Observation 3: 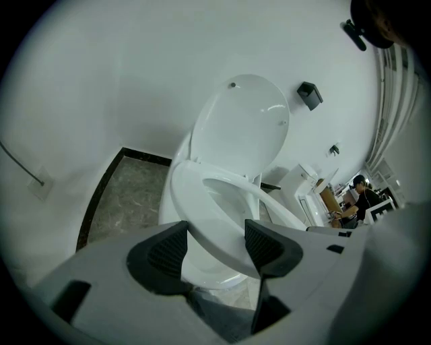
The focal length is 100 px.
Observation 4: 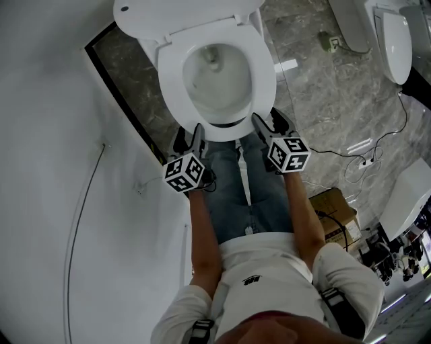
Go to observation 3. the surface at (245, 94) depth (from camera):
29.1 cm
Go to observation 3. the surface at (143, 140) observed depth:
65.1 cm
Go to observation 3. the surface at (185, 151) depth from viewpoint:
37.4 cm
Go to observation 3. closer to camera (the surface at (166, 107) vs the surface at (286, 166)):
the surface at (166, 107)
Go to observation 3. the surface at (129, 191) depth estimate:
57.2 cm
